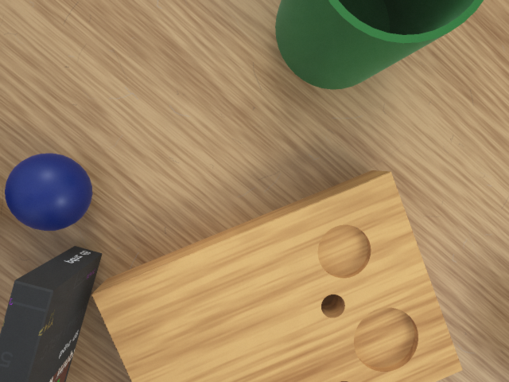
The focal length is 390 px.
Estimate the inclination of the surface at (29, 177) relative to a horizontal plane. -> Roughly 26 deg
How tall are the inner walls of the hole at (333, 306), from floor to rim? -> Roughly 2.1 centimeters
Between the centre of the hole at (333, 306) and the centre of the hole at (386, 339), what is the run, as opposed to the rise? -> Roughly 3.8 centimeters
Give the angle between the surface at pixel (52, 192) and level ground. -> Roughly 25 deg
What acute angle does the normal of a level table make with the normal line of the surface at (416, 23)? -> Roughly 90 deg
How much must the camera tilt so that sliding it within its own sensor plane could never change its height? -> Roughly 6 deg
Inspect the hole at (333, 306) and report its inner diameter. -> Roughly 1.4 centimeters
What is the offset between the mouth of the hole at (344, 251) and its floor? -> Roughly 0.5 centimeters
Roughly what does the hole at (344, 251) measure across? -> Roughly 3.1 centimeters
